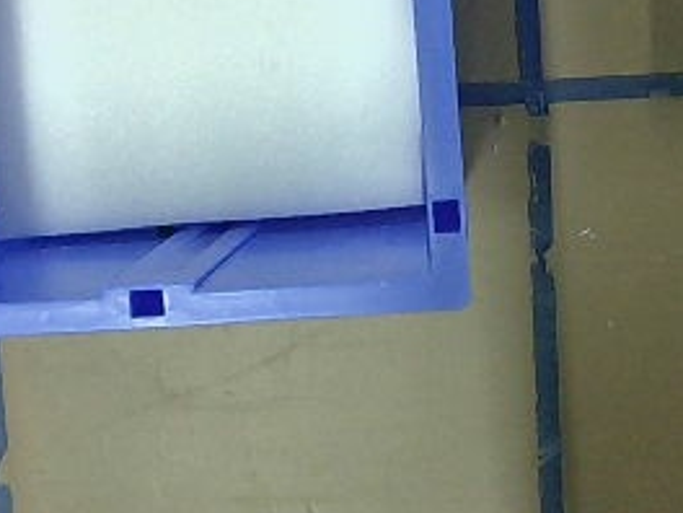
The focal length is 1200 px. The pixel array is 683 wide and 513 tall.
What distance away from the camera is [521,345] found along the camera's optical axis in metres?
0.513

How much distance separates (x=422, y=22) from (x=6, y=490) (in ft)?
0.995

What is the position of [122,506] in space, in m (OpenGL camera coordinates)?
(-0.095, -0.109, -0.542)

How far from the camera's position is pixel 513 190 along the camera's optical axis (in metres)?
0.502

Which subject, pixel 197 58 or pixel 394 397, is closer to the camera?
pixel 197 58

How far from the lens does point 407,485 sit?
52.8cm

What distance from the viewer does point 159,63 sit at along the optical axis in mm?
474

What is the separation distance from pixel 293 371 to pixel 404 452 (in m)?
0.060

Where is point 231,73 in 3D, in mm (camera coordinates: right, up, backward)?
(-43, 72, -472)

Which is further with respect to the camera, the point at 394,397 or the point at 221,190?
the point at 394,397

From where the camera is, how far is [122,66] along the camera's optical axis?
475 millimetres

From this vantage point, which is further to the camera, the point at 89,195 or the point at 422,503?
the point at 422,503

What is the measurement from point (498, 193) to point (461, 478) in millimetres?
126

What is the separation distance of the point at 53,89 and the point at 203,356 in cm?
13.1

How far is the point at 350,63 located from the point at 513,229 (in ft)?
0.334

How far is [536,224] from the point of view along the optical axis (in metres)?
0.504

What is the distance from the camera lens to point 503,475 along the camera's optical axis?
0.523 m

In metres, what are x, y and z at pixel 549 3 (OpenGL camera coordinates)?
(0.086, 0.105, -0.488)

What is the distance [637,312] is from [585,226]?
0.043 meters

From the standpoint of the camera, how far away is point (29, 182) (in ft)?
1.586

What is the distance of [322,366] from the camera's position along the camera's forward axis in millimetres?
523
